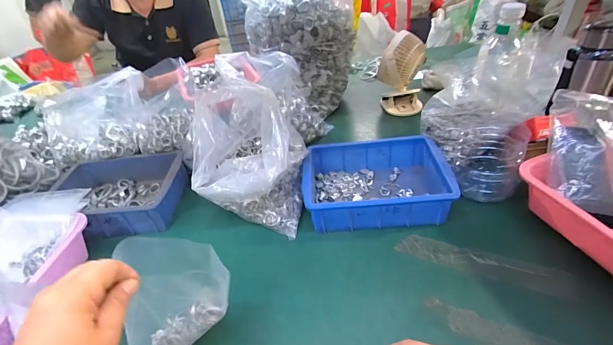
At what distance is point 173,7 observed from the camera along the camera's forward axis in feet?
3.558

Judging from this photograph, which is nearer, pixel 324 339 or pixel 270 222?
pixel 324 339

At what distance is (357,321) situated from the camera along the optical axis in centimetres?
41.0

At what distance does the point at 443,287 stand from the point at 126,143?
67.7 centimetres

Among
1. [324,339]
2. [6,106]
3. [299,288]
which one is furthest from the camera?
[6,106]

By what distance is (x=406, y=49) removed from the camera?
0.751 metres

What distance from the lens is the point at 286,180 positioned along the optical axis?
56.3 cm

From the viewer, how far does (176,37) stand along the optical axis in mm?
1122

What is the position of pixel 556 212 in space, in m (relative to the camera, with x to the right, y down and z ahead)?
(0.358, 0.057, 0.445)

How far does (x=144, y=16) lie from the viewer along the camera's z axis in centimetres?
108.7

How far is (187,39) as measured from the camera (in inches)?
44.11

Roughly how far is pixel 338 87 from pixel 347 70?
0.049 meters

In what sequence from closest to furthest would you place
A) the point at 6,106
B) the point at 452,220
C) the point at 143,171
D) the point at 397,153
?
the point at 452,220 → the point at 397,153 → the point at 143,171 → the point at 6,106

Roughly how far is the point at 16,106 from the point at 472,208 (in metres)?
1.383

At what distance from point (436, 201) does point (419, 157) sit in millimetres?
149

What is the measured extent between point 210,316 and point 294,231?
20.3 centimetres

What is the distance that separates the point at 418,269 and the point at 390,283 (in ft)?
0.159

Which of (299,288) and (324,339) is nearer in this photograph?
(324,339)

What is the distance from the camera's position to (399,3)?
96.74 inches

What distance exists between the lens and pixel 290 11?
0.731m

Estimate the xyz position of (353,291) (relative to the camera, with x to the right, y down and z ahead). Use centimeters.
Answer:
(6.8, 17.1, 44.6)

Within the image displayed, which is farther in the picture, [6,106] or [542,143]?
[6,106]

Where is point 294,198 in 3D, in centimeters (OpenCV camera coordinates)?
(-2.1, 4.8, 57.4)
